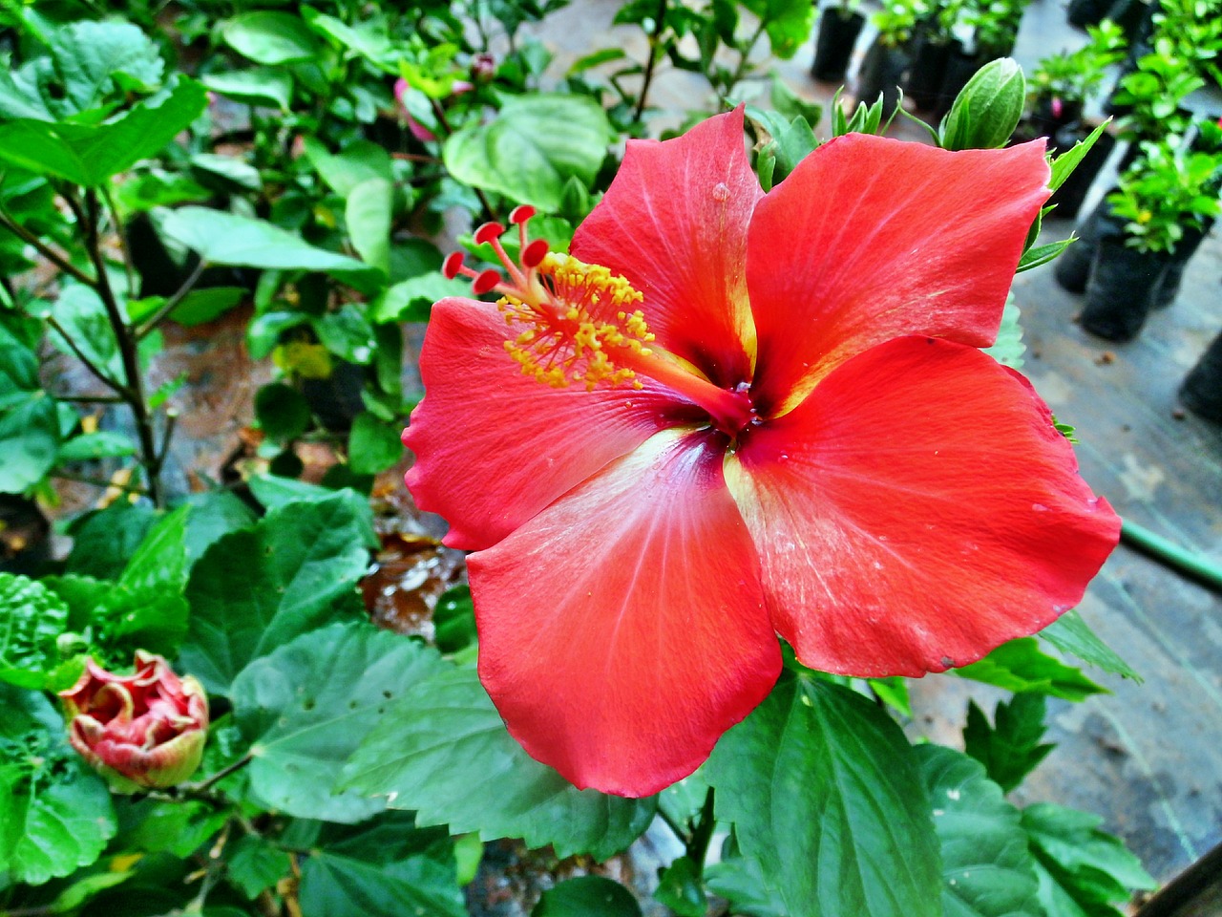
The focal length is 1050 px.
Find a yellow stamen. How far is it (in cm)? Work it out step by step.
Location: (576, 326)
Edges: (497, 302), (648, 348)
Apparent size = sqrt((648 - 497)^2 + (348 - 302)^2) = 158 px
True size ≈ 2.8 cm
Distance = focal length * true size / apparent size = 1050 * 2.8 / 158 = 18.6 cm
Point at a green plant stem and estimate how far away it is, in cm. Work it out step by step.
Location: (122, 343)
Edges: (86, 191), (161, 504)
Apparent size = sqrt((161 - 86)^2 + (504 - 191)^2) = 322 px
True size ≈ 10.8 cm
Distance = focal length * true size / apparent size = 1050 * 10.8 / 322 = 35.2 cm
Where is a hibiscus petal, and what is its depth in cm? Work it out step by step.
Location: (916, 514)
Edges: (748, 521), (1104, 502)
Apparent size = sqrt((1104 - 748)^2 + (521 - 502)^2) = 357 px
True size ≈ 5.4 cm
Distance = focal length * true size / apparent size = 1050 * 5.4 / 357 = 15.9 cm
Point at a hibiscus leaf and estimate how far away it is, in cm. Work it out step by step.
Location: (483, 774)
Edges: (375, 728), (634, 838)
Apparent size = sqrt((634 - 375)^2 + (838 - 728)^2) = 281 px
True size ≈ 6.0 cm
Distance = focal length * true size / apparent size = 1050 * 6.0 / 281 = 22.4 cm
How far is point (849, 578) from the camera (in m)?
0.163
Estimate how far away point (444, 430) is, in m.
0.192
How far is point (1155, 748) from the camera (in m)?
0.513
